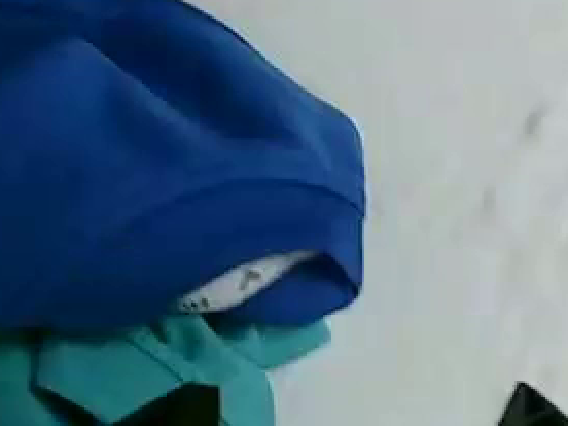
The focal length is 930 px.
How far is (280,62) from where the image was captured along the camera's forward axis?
26.8 centimetres

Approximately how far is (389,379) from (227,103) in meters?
0.085

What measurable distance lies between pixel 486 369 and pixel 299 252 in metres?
0.074

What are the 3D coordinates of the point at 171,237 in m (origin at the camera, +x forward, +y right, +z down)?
(0.180, -0.022, 0.005)

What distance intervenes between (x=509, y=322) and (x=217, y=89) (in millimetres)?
95

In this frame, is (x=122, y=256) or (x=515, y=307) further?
(x=515, y=307)

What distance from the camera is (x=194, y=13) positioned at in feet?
0.755

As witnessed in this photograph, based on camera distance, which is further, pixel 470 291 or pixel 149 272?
pixel 470 291

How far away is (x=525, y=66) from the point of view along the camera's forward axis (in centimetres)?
25.1

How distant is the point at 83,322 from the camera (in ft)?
0.605

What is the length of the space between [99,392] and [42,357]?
0.57 inches

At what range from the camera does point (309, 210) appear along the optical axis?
19.4 cm

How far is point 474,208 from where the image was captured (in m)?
0.246

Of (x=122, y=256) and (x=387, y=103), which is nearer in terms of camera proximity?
(x=122, y=256)

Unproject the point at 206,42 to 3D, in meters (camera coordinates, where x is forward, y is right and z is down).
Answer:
(0.220, -0.018, -0.040)

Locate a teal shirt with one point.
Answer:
[103, 408]

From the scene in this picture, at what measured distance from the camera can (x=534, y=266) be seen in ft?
0.785

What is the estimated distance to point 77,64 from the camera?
0.194 m

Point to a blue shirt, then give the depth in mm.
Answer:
(1, 182), 183 mm
